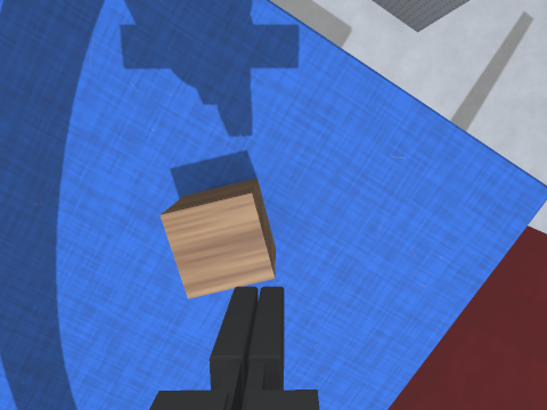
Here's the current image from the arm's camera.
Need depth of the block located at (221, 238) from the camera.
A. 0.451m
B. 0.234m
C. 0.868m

B

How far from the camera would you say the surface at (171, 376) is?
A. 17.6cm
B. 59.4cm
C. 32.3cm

C

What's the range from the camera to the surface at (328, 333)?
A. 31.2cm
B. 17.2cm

A

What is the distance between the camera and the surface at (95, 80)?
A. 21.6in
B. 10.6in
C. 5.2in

B

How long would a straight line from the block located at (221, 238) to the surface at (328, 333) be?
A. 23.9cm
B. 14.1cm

B

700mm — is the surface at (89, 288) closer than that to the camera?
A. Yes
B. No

A

